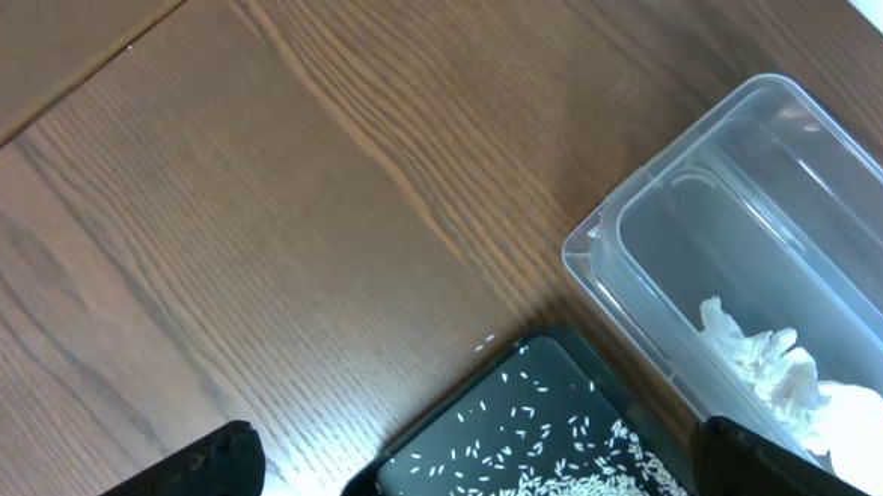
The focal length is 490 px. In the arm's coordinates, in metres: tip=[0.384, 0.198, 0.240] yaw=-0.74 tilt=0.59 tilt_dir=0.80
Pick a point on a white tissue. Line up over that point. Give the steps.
White tissue: pixel (834, 413)
Spot straight below the gripper: (464, 366)
Offset right in the image ≈ 0.227 m
Offset up in the image ≈ -0.024 m
Image right, in the arm's axes = (cos(yaw), sin(yaw)) = (cos(-0.74), sin(-0.74)) = (0.738, -0.674)
Image up, in the arm's axes = (-sin(yaw), cos(yaw)) = (0.674, 0.738)
Move = offset right · image right + offset up · image up = 0.227 · (0.738, -0.674) + (-0.024) · (0.674, 0.738) = (0.151, -0.171) m
New position = tip + move = (0.384, 0.198) + (0.151, -0.171) = (0.535, 0.027) m
Length of the move = √(0.151² + (-0.171)²) = 0.228 m
Already lined up (within 0.02 m)? 0.228 ≥ 0.02, so no
